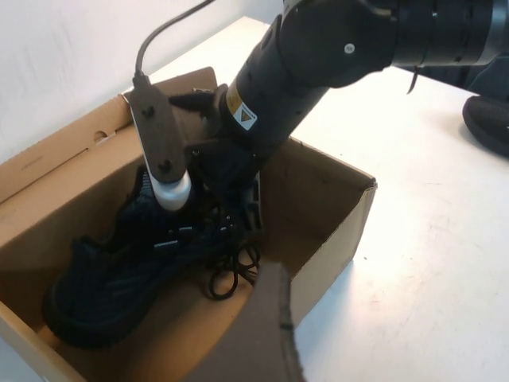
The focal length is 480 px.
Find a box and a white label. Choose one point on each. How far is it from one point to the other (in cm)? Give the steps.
Box: pixel (66, 186), depth: about 63.6 cm
White label: pixel (246, 118), depth: about 33.9 cm
Offset across the image: about 24.2 cm
Depth offset = 63.6 - 33.9 = 29.7 cm
Total distance = sqrt(offset across the image^2 + depth offset^2) = sqrt(24.2^2 + 29.7^2) = 38.3 cm
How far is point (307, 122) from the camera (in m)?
0.742
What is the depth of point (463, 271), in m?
0.548
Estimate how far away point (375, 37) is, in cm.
26.8
